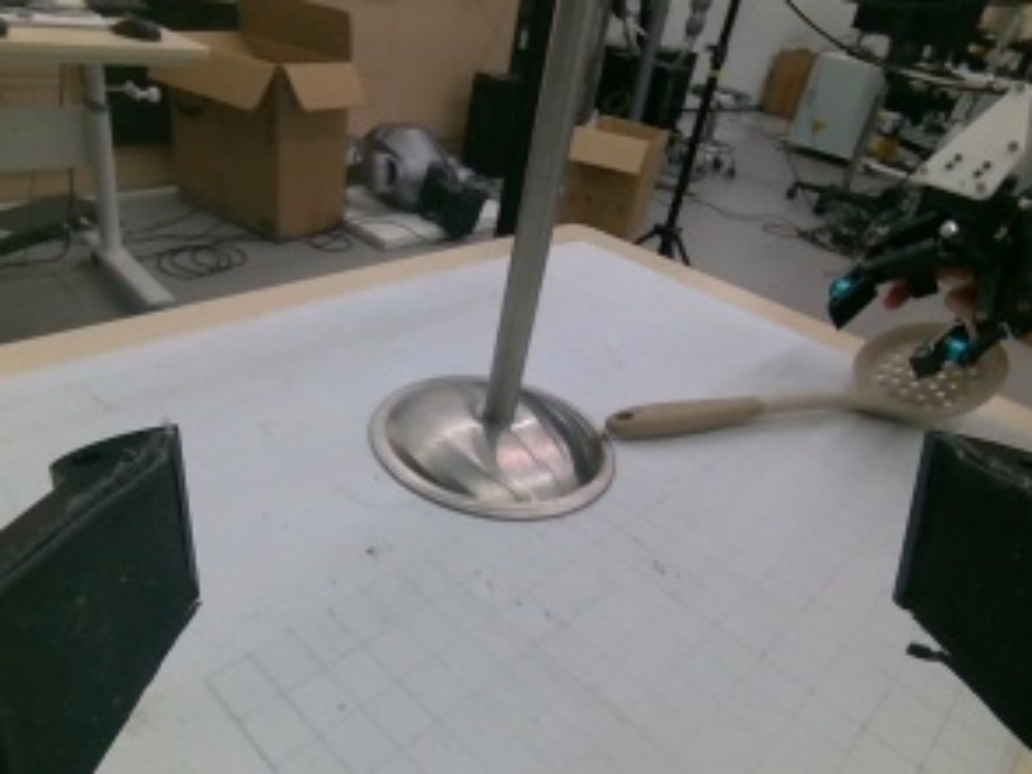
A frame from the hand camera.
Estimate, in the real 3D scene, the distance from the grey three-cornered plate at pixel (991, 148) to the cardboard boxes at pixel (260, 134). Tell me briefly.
About 6.9 feet apart.

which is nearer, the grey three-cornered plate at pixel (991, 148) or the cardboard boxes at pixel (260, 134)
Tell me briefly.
I'd say the grey three-cornered plate.

